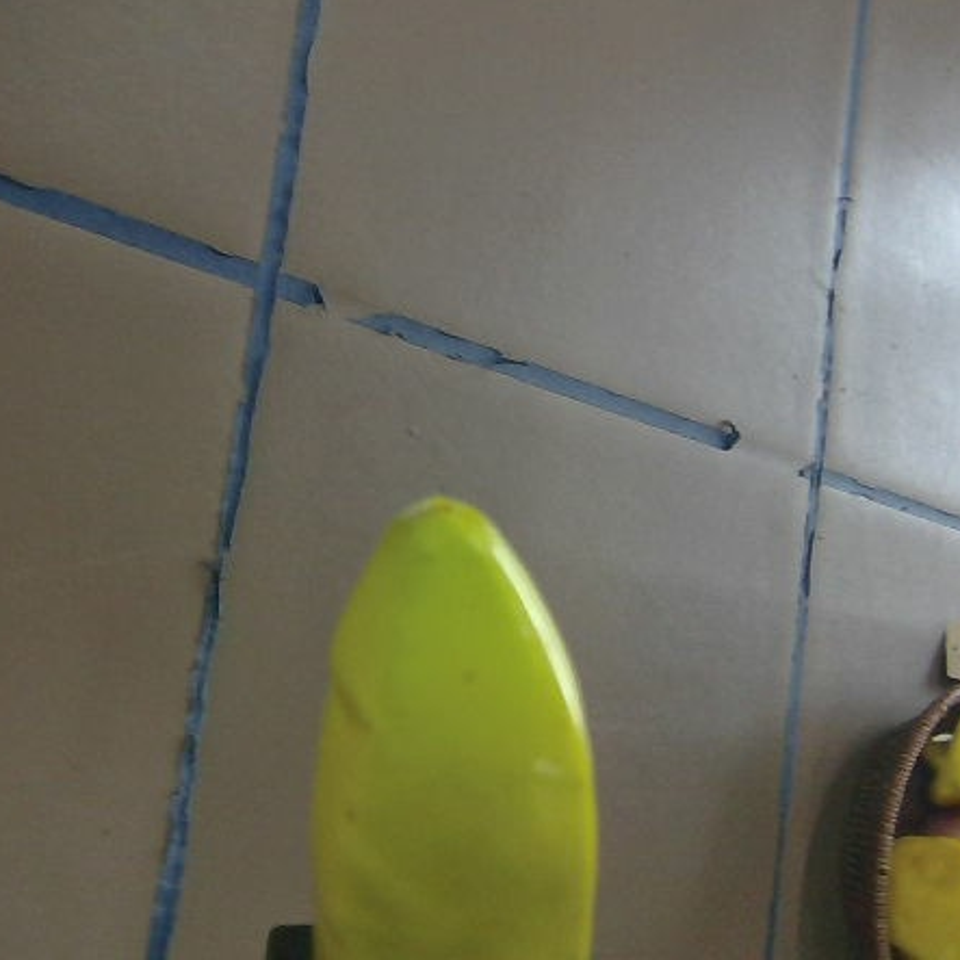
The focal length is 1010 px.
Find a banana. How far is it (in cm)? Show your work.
Location: (456, 807)
Edge pixels: (323, 729), (586, 729)
Size in the image = 586 - 323 = 263 px
Actual size ~ 3.9 cm
Depth = focal length * actual size / size in the image = 1010 * 3.9 / 263 = 15.0 cm
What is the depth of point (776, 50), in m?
0.592
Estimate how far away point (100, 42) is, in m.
0.346
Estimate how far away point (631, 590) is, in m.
0.513
